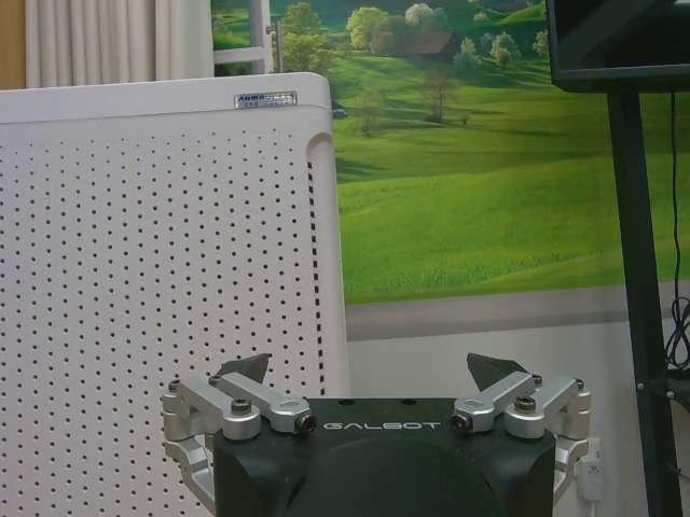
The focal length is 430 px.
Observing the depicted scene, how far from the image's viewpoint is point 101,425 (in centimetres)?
46.0

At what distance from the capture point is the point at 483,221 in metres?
1.001

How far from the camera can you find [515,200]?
1.003 m

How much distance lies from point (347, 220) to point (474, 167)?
0.327 m

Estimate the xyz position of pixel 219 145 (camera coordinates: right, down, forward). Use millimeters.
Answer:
(-145, -133, 480)

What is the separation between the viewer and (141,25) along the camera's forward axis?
2.894 ft

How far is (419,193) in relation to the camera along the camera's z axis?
3.302ft

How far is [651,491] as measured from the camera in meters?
0.841

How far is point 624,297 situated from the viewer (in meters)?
0.991

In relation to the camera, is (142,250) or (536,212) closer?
(142,250)

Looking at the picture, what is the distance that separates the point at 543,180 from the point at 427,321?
434mm

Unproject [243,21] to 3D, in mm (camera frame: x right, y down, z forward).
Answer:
(-256, -596, 1036)

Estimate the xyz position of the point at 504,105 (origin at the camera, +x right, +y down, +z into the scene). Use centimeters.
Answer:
(37.5, -38.1, 101.6)

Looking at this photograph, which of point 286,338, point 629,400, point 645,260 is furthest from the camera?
point 629,400

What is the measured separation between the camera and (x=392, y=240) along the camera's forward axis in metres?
1.001

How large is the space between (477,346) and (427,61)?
0.689 meters

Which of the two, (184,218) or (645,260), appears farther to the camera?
(645,260)

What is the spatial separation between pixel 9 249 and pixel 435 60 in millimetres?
937

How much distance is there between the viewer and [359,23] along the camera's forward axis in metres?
1.031

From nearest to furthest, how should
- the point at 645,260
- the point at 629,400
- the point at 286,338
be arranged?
1. the point at 286,338
2. the point at 645,260
3. the point at 629,400

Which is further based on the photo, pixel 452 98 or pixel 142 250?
pixel 452 98

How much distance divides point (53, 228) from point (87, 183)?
0.208 ft

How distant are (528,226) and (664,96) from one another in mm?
452
